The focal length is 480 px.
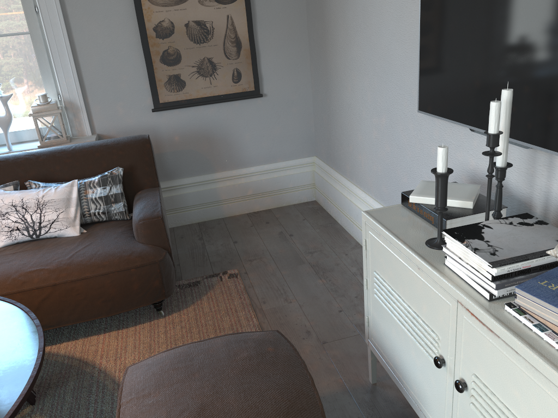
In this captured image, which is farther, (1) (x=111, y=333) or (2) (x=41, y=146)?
(2) (x=41, y=146)

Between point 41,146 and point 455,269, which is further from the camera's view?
point 41,146

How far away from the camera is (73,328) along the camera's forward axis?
2520mm

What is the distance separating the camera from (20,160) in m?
2.71

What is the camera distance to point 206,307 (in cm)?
258

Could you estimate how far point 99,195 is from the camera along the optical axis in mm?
2663

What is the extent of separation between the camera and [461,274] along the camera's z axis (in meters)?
1.25

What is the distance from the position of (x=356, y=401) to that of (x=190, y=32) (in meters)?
2.51

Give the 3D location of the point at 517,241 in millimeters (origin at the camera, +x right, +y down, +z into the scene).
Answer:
(590, 88, 1196)

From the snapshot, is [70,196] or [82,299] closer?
[82,299]

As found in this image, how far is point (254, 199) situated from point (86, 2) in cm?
175

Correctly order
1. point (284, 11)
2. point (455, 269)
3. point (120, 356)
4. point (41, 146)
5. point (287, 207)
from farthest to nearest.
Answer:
point (287, 207)
point (284, 11)
point (41, 146)
point (120, 356)
point (455, 269)

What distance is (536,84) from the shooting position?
146 centimetres

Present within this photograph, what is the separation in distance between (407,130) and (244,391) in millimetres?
1496

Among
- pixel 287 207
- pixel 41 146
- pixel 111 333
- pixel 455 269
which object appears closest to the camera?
pixel 455 269

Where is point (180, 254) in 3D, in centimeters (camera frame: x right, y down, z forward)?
(-66, 33, 321)

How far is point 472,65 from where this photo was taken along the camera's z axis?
5.67 ft

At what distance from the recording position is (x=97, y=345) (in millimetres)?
2363

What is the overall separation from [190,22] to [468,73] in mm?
2067

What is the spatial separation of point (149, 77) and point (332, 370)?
2267mm

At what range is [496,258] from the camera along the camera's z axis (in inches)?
44.5

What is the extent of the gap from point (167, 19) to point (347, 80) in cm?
125

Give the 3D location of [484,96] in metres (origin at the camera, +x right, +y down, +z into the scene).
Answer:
(0.72, -0.39, 1.69)
